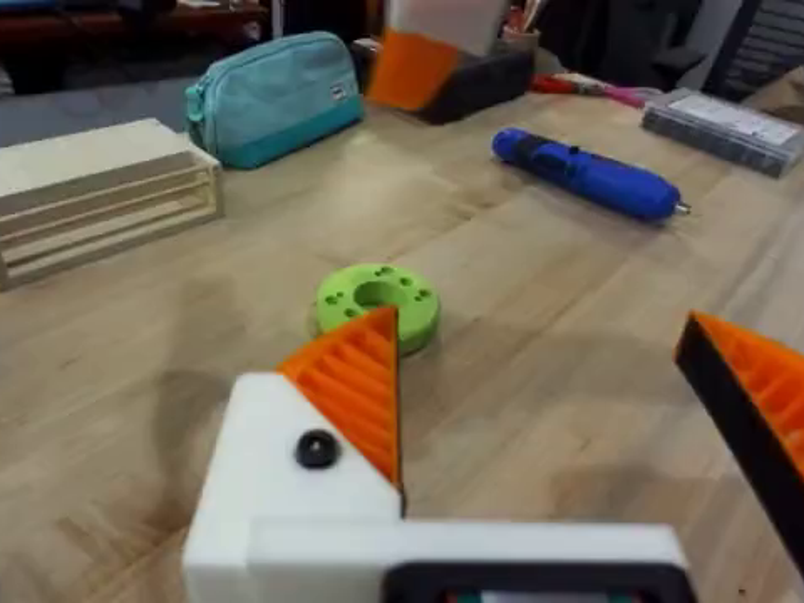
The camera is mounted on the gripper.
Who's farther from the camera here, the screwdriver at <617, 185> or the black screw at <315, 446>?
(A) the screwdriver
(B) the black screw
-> A
